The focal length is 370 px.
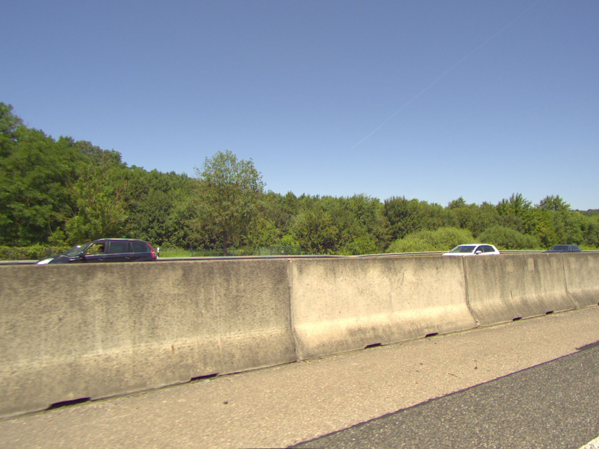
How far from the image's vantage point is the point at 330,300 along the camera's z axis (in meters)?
4.83

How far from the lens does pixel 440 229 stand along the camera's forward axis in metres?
46.7

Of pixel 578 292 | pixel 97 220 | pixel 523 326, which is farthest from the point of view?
pixel 97 220

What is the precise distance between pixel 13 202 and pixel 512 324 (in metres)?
54.5

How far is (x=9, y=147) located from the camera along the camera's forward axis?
49.5m

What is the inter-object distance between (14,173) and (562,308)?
187 ft

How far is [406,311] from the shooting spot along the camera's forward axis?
5598 millimetres

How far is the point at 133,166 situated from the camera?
3021 inches

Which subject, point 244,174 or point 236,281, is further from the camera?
point 244,174

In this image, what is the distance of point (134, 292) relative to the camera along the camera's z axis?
11.6 feet

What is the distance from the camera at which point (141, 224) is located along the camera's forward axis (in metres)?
68.4

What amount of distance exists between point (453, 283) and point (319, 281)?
9.08 ft

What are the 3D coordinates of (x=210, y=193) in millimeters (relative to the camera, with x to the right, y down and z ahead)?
(-9652, -3242, 39183)

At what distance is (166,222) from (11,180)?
78.8ft

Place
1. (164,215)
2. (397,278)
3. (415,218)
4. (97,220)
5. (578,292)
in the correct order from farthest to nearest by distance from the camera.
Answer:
1. (164,215)
2. (415,218)
3. (97,220)
4. (578,292)
5. (397,278)

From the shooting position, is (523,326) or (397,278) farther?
(523,326)

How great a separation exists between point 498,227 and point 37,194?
6916 cm

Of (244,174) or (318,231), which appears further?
(318,231)

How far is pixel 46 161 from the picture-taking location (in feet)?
161

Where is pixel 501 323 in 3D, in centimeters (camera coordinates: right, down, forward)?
(336, 159, 636)

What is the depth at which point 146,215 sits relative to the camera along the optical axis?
2569 inches

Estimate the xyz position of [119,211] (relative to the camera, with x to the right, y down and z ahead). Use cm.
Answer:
(-1384, -94, 2754)

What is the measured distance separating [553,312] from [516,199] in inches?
3112
